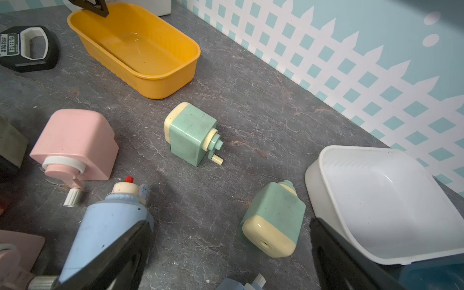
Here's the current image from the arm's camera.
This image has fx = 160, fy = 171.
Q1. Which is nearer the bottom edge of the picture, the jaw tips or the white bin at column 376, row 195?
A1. The jaw tips.

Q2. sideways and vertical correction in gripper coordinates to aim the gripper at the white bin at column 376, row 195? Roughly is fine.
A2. Right 12 inches, down 6 inches.

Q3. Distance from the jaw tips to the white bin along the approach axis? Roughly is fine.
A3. ~8 inches.

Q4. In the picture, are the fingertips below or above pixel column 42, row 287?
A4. Above.

